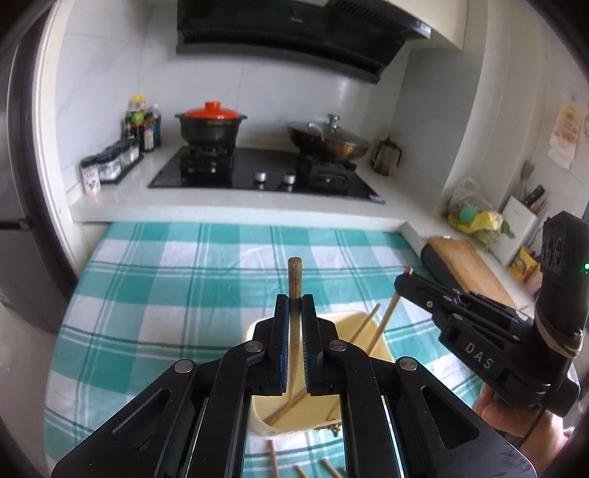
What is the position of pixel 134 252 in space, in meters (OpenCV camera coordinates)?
(-0.355, 0.021, 0.420)

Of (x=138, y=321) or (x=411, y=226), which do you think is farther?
(x=411, y=226)

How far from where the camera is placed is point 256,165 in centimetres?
77.4

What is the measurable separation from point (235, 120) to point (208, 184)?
240 mm

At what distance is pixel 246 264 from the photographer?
18.47 inches

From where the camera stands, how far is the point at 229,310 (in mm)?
375

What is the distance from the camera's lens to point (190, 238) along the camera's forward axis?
0.491 meters

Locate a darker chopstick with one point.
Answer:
(295,279)

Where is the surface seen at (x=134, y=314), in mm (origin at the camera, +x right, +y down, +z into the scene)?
(-278, 125, 314)

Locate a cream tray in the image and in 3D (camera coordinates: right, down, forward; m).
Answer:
(360, 318), at (0.085, 0.095, 0.266)

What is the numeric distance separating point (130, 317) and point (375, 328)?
38.9cm

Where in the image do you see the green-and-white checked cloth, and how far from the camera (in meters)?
(183, 286), 0.390 meters

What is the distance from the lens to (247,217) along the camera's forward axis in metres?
0.554

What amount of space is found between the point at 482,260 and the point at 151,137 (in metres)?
1.309

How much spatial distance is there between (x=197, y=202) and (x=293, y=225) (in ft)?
0.836

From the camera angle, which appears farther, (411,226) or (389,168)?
(389,168)

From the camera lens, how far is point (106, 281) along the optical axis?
1.123 feet

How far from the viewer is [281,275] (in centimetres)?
46.4

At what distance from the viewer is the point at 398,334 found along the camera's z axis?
1.288ft

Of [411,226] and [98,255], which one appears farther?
[411,226]
